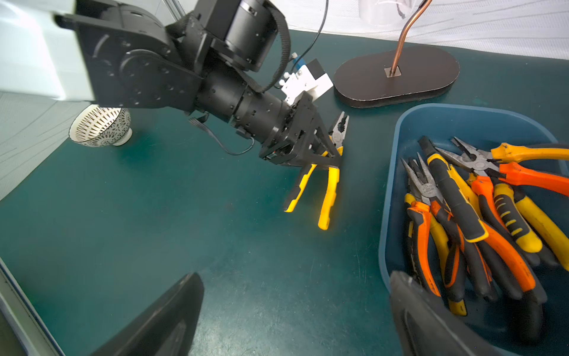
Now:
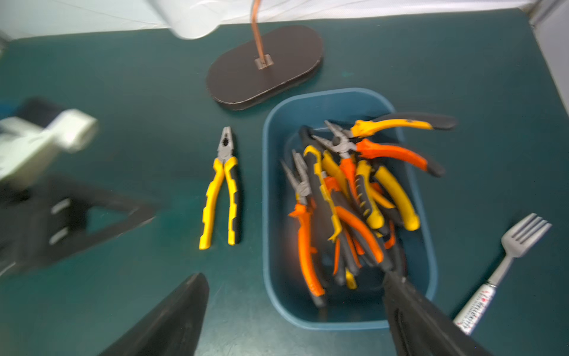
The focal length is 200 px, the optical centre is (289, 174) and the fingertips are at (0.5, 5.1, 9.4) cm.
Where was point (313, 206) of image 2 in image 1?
[435, 210]
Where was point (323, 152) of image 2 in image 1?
[449, 164]
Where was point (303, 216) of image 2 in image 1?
[426, 214]
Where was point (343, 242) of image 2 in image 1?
[472, 255]
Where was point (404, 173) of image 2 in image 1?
[563, 210]
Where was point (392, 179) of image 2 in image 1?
[541, 213]
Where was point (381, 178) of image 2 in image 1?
[523, 209]
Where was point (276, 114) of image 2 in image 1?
[410, 115]
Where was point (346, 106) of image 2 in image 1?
[485, 128]
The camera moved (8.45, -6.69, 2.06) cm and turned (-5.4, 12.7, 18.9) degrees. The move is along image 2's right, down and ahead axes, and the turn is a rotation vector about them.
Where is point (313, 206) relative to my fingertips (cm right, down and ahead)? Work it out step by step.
Match in image 1: (435, 210)
Lens distortion: small
Corrected for the turn = (435, 210) rotated by (5.4, -12.7, -18.9) degrees = (376, 152)
Disparity in x = 376 - 313 = 63 px
Pixels from centre = 376 - 289 = 87 px
Depth = (focal length * move right - pixels from centre * move ahead) / disparity = (200 * 8.45 - 87 * 2.06) / 63 = (1690 - 179.22) / 63 = 1510.78 / 63 = 24.0 cm
Right of the camera: about 2.9 cm
Down from the camera: about 3.6 cm
Offset = (right, down, depth) - fingertips = (2.9, 3.6, 24.0) - (0.5, 5.1, 9.4) = (2.4, -1.5, 14.6) cm
Between the fingers? no
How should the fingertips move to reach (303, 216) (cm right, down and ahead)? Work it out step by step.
Match in image 1: (426, 214)
Lens distortion: small
Corrected for the turn = (426, 214) rotated by (5.4, -12.7, -18.9) degrees = (371, 157)
Disparity in x = 371 - 303 = 68 px
Pixels from centre = 371 - 289 = 82 px
Depth = (focal length * move right - pixels from centre * move ahead) / disparity = (200 * 8.45 - 82 * 2.06) / 68 = (1690 - 168.92) / 68 = 1521.08 / 68 = 22.4 cm
Right of the camera: about 1.6 cm
Down from the camera: about 4.5 cm
Offset = (right, down, depth) - fingertips = (1.6, 4.5, 22.4) - (0.5, 5.1, 9.4) = (1.1, -0.6, 13.0) cm
Between the fingers? no
